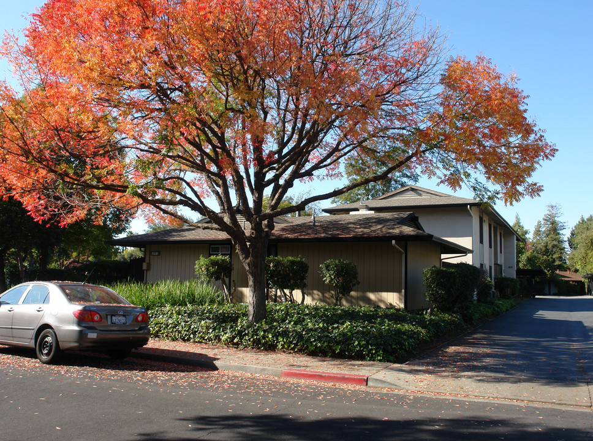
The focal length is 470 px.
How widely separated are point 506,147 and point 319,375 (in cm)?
656

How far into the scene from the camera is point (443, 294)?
14836 millimetres

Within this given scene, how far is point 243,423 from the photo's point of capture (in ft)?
18.0

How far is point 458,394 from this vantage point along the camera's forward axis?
732cm

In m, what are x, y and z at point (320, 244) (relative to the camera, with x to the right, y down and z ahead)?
(0.89, 0.87, 17.34)

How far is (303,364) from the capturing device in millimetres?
9062

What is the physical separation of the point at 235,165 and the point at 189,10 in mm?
3579

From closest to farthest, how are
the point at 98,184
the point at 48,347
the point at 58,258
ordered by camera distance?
1. the point at 48,347
2. the point at 98,184
3. the point at 58,258

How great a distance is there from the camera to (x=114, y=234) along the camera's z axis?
37531mm

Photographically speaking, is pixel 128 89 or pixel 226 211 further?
pixel 226 211

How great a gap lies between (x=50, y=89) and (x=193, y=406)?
7435 millimetres

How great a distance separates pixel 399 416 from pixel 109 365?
5.73 meters

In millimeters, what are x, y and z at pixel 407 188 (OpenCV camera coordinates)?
(6866, -1997, 29156)

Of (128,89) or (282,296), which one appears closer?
(128,89)

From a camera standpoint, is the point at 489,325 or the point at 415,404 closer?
the point at 415,404

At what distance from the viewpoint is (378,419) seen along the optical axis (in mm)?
5789

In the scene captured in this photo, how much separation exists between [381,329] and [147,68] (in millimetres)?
7466

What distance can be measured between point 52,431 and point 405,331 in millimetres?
7368

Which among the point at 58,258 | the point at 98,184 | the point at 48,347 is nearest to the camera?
the point at 48,347

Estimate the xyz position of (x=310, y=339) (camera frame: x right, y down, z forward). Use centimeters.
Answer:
(31, 255, 1004)

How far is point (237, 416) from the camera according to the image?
5.82 m

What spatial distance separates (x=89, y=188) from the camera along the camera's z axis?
10.9 meters

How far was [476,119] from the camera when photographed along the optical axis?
1034 centimetres
